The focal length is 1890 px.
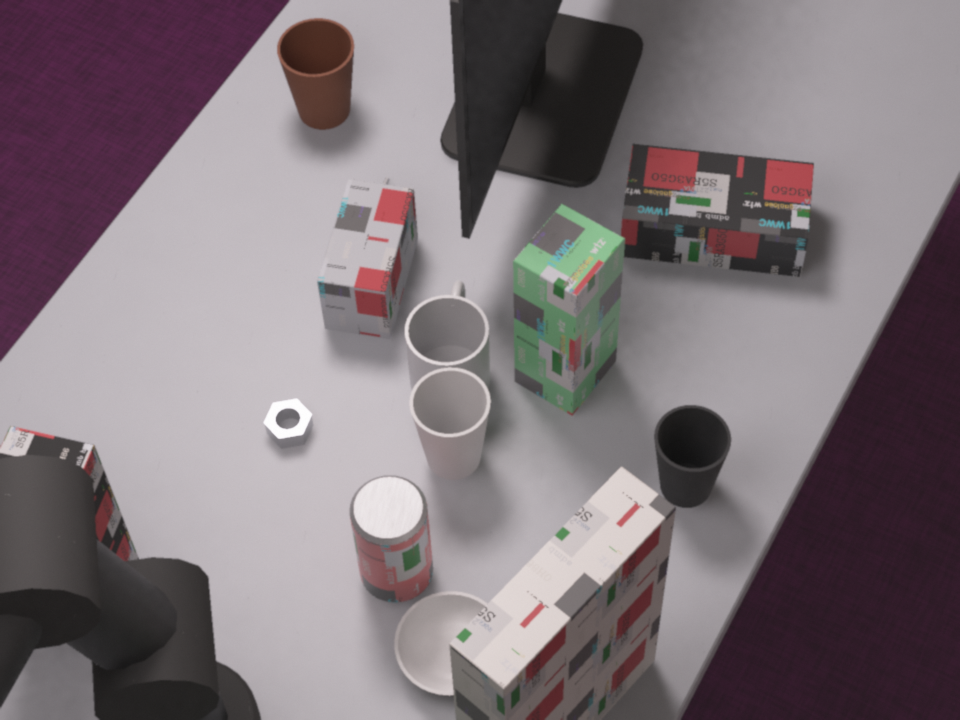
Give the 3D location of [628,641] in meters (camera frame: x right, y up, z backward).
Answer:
(0.120, -0.228, -1.529)

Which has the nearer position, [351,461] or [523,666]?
[523,666]

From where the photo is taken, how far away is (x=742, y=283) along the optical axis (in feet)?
6.08

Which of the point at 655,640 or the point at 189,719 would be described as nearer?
the point at 189,719

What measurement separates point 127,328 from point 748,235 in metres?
0.61

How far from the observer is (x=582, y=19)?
2.03 meters

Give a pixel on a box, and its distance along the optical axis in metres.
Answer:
(567, 308), 1.632 metres

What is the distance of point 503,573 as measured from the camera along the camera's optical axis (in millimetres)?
1691

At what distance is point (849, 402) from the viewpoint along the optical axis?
257.3cm

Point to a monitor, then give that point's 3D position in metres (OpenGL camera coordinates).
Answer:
(553, 87), at (0.077, 0.286, -1.979)

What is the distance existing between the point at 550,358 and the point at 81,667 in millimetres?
498

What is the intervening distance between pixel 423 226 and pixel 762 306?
0.35 m

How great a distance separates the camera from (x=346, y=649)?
165.5cm

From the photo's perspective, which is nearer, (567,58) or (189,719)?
(189,719)

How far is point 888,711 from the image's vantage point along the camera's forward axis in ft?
7.66

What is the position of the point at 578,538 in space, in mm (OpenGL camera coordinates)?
(72, -131, -1390)

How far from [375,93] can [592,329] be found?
447 millimetres

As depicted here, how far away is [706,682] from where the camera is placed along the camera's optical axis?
2.36 meters

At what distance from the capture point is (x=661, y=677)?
163.4cm
